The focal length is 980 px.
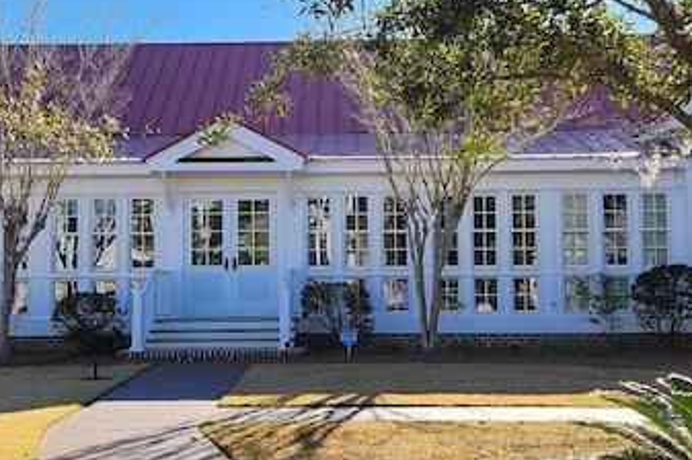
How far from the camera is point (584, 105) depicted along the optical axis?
749 inches

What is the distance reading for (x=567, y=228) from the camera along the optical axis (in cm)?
1793

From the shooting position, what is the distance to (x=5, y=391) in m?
12.7

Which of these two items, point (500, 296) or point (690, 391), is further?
point (500, 296)

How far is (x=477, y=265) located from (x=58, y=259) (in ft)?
25.3

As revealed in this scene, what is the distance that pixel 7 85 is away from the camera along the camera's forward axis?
1660 cm

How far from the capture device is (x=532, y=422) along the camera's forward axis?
9.95 meters

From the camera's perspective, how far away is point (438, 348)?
55.8ft

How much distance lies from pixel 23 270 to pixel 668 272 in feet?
37.8

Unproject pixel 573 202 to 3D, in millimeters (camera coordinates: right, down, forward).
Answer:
(4182, -516, 17976)

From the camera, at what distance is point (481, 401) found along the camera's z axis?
1141 centimetres

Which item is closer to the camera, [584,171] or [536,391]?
[536,391]

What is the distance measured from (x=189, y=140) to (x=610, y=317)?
803 centimetres

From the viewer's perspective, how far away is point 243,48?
2373 cm

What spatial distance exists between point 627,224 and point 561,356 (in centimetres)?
294

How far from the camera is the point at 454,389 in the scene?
12.6 m

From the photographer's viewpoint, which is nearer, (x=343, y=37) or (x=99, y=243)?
(x=343, y=37)

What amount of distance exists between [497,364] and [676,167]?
528 centimetres

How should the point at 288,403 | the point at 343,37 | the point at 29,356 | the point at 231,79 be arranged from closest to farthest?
1. the point at 343,37
2. the point at 288,403
3. the point at 29,356
4. the point at 231,79

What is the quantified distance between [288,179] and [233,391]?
5970 millimetres

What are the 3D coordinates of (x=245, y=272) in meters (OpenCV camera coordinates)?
(-1.82, 0.75, 17.81)

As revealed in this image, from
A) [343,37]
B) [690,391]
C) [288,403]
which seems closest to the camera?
[690,391]

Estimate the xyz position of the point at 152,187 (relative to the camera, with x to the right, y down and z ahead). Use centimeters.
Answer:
(-356, -78, 1801)
